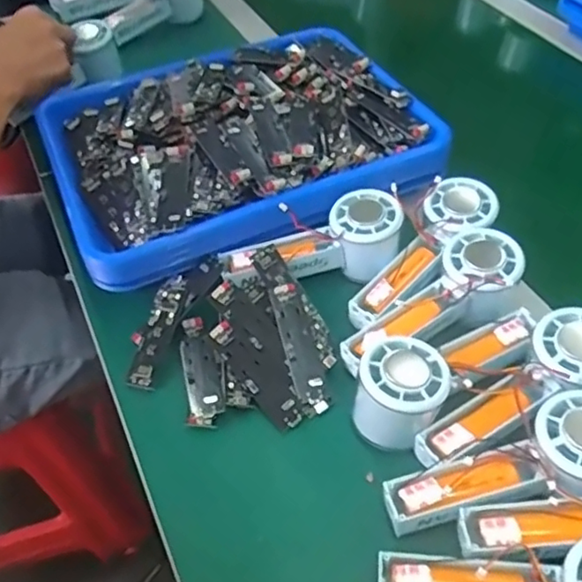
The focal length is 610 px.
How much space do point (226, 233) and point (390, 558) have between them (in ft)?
0.886

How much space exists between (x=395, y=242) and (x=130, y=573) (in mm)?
820

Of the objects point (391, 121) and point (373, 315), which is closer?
point (373, 315)

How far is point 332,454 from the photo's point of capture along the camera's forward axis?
0.413 meters

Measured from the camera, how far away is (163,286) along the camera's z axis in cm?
48.3

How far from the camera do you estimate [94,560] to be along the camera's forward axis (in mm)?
1008

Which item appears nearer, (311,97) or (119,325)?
(119,325)

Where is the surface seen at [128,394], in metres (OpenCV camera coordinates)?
(-0.120, 0.076, 0.446)

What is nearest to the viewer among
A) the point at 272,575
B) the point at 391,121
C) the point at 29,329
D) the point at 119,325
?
the point at 272,575

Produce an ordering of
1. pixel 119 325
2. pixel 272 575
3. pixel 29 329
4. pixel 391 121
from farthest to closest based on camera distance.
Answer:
1. pixel 29 329
2. pixel 391 121
3. pixel 119 325
4. pixel 272 575

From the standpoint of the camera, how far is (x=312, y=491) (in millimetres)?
398

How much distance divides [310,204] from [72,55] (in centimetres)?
35.4

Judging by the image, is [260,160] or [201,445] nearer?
[201,445]

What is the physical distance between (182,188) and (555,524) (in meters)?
0.359

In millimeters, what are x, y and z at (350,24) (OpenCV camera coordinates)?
(94, -420, 953)

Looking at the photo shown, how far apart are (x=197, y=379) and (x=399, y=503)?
0.165m

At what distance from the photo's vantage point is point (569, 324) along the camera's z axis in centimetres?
40.4

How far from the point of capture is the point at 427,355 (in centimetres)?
39.6

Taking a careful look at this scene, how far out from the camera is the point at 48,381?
71.3 centimetres

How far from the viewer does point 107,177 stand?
20.61 inches

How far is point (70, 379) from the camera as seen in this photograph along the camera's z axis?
2.395ft

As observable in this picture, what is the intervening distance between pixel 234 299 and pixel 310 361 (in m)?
0.077

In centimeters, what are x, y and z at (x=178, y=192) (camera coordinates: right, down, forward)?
(-9.2, -8.0, 49.5)
